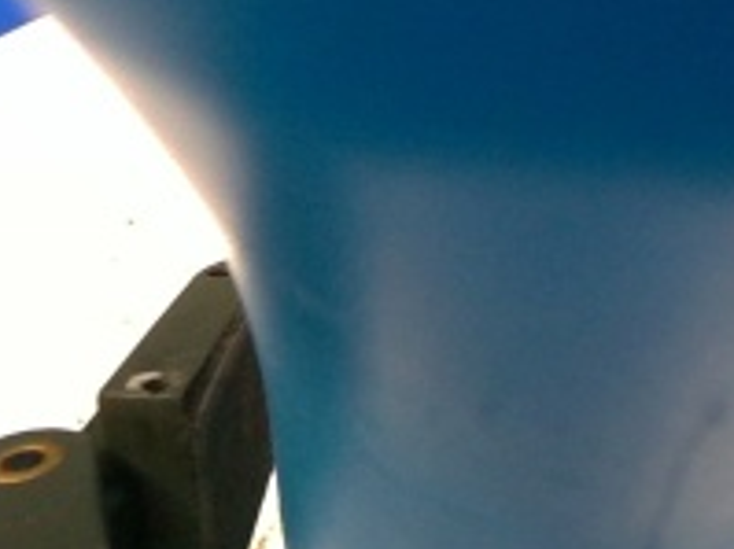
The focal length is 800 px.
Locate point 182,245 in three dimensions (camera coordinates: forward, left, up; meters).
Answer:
(0.234, 0.052, 0.009)

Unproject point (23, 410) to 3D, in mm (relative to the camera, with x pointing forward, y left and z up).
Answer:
(195, 80, -32)

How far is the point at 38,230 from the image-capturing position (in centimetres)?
24.7

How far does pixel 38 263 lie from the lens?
235mm

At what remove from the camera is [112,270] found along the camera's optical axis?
230 mm

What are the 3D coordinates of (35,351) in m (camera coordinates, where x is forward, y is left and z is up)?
(0.209, 0.083, -0.019)

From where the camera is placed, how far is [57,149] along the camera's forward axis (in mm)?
279

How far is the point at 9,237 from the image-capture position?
246mm

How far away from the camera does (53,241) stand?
0.242 metres

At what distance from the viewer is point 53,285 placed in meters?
0.227

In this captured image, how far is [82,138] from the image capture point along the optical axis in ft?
0.928

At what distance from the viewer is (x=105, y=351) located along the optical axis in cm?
20.7
